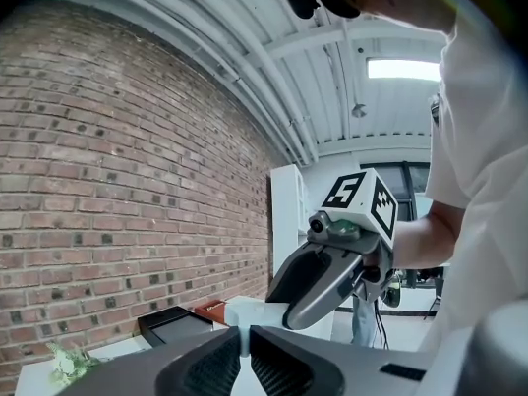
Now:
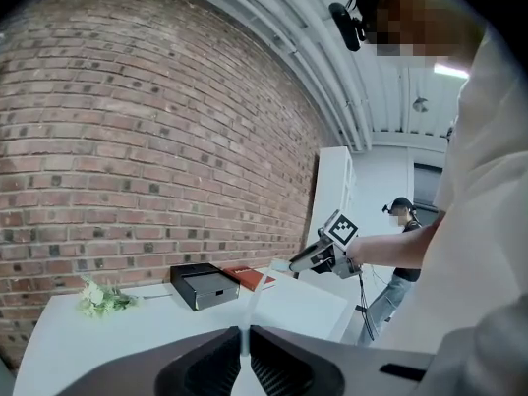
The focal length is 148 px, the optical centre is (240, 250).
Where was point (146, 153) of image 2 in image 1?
[94, 202]
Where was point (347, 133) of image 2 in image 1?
[294, 150]
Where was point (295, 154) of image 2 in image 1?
[247, 180]
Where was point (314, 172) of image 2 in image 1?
[268, 193]
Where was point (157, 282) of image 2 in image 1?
[127, 337]
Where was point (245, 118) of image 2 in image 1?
[193, 152]
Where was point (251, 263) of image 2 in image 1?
[222, 295]
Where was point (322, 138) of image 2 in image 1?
[271, 159]
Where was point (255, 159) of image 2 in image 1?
[208, 192]
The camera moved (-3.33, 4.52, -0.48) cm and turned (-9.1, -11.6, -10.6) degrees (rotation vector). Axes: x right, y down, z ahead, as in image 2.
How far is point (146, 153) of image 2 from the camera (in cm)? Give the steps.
In image 1: (94, 202)
Lens distortion: too large to triangulate
Depth ≈ 44.4 cm
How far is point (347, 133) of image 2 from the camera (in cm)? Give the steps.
In image 1: (294, 150)
Lens distortion: too large to triangulate
Depth ≈ 147.4 cm
